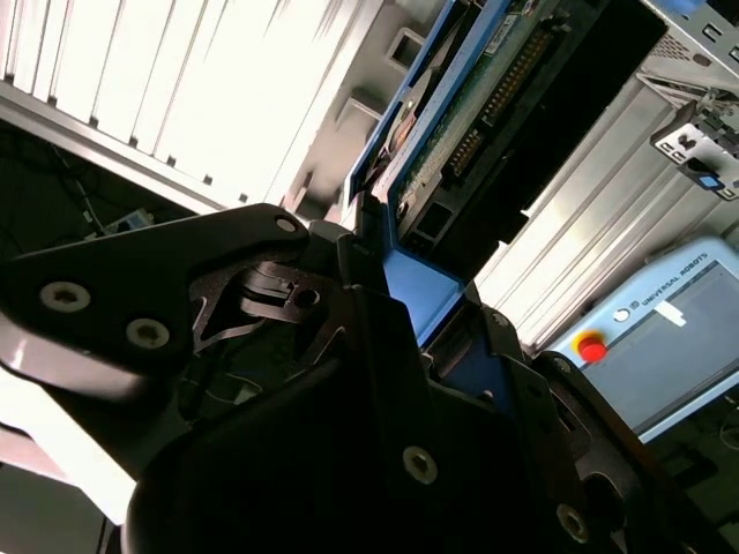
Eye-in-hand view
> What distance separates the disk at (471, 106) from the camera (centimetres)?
12.7 centimeters
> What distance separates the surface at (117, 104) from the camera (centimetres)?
43.8 centimeters
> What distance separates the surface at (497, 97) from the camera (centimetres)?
11.8 centimeters
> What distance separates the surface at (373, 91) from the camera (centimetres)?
42.5 centimeters
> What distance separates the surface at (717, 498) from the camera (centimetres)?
202.5 centimeters
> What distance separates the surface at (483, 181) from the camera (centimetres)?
12.3 centimeters
